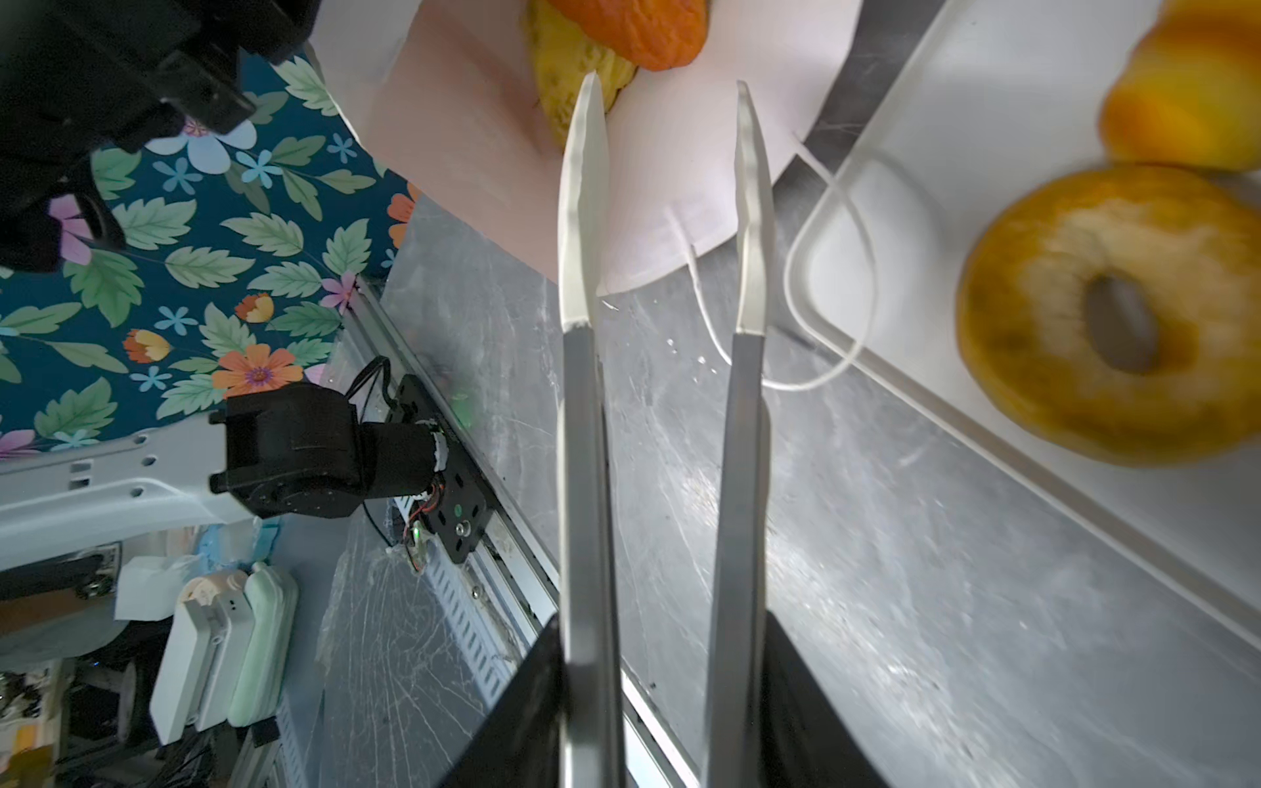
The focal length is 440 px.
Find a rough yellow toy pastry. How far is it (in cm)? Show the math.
Location: (1145, 225)
Edges: (1108, 169), (1108, 461)
Size in pixels = 461 - 169 = 292 px
True size ≈ 9.3 cm
Distance from the camera = focal length · true size / size in pixels = 440 · 9.3 / 292 = 14.0 cm
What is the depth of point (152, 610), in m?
0.595
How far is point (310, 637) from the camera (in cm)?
55.1
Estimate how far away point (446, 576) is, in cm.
40.1
